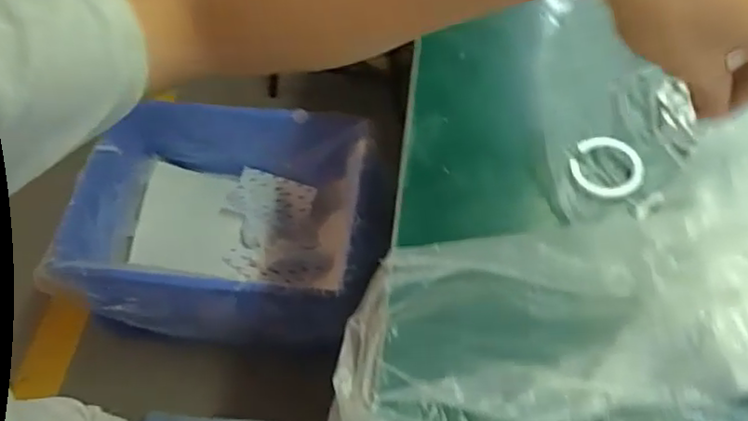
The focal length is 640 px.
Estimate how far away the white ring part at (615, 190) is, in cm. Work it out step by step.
Opposite edges: (569, 168), (645, 168)
Real size: about 5.6 cm
Size in pixels = 645 - 569 = 76 px
Distance = focal length * real size / size in pixels = 640 * 5.6 / 76 = 47.2 cm
